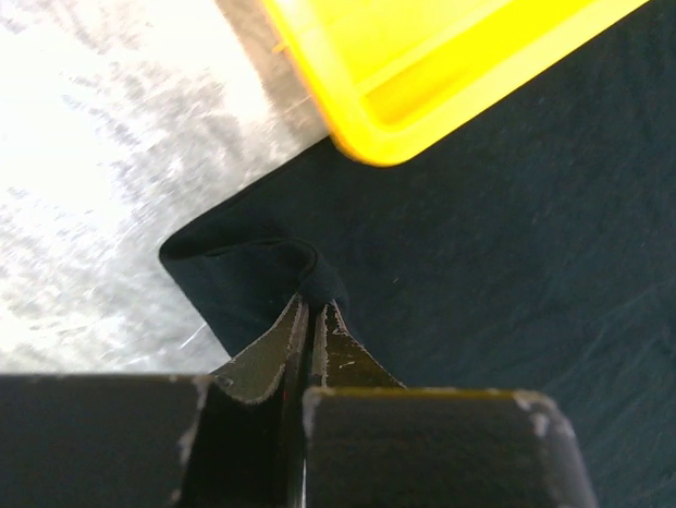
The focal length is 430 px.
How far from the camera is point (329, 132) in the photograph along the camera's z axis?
0.20 meters

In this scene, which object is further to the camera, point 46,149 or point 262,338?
point 46,149

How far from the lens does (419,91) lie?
0.566 feet

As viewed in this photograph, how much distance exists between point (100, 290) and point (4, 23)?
0.349ft

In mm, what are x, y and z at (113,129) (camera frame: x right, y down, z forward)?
(-90, -50, 169)

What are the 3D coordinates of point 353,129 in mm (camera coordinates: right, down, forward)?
(5, -39, 135)

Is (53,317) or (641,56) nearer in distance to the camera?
(53,317)

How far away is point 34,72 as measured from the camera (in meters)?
0.15

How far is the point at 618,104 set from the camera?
0.775 ft

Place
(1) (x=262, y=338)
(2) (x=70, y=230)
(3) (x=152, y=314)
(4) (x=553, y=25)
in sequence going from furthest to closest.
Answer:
1. (3) (x=152, y=314)
2. (2) (x=70, y=230)
3. (4) (x=553, y=25)
4. (1) (x=262, y=338)

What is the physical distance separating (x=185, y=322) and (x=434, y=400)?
19.2cm

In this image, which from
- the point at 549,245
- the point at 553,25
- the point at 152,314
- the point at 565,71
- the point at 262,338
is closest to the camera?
the point at 262,338

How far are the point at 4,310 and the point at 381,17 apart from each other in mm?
205

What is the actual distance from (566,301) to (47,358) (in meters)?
0.29

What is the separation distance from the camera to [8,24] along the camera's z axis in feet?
0.49

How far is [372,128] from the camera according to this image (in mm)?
137

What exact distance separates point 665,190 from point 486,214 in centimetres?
13.3

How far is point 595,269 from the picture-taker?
0.27 meters

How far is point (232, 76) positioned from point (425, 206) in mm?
111

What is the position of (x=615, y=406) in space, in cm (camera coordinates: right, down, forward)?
(21.8, 11.9, 33.3)

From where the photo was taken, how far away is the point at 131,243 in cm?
18.6

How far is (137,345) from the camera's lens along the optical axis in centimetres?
20.2
